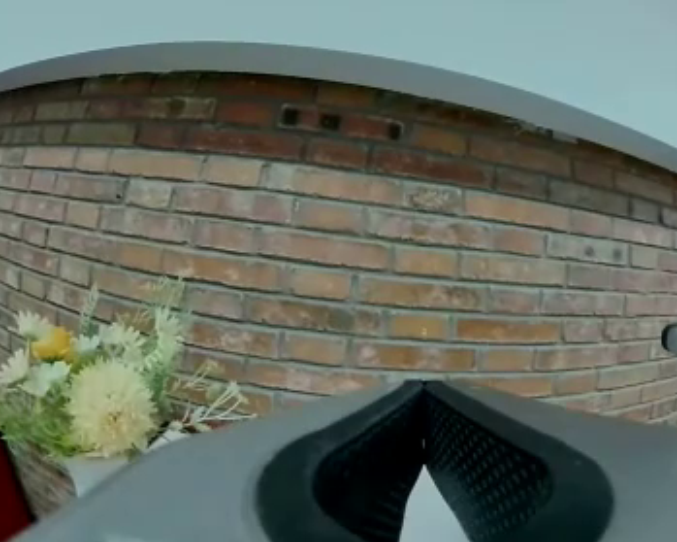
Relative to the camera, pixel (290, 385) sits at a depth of 53.7 cm.
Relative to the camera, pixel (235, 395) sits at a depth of 23.0 cm.
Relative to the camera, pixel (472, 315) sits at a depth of 50.0 cm.
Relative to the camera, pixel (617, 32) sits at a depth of 29.7 cm.
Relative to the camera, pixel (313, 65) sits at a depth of 40.9 cm.
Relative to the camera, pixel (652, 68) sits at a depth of 29.3 cm.
